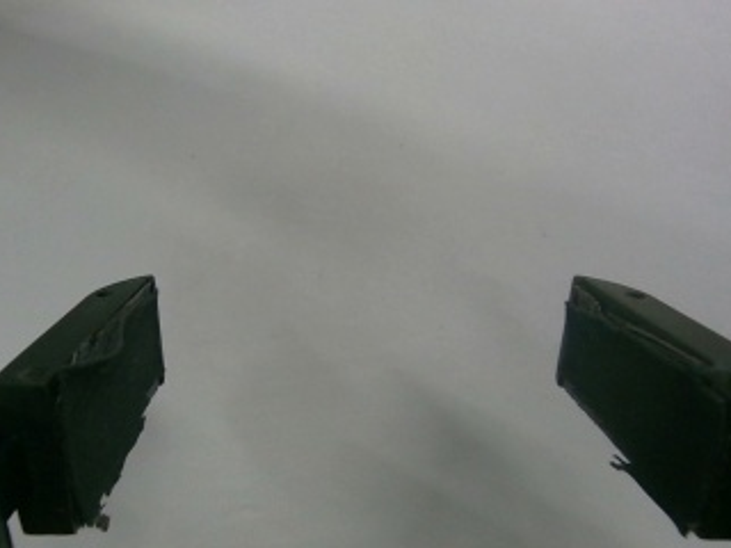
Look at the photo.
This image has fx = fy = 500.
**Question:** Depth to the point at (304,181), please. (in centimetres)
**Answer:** It's about 16.2 centimetres away.

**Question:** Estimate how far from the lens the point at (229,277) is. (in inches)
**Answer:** Approximately 5.4 inches.

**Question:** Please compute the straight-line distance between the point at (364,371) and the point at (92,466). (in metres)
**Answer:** approx 0.075 metres

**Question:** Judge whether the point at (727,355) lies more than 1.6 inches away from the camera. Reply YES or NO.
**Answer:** YES

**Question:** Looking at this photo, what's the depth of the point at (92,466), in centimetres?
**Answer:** It's 6.5 centimetres away.

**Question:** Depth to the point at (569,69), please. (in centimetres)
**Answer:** It's 21.9 centimetres away.

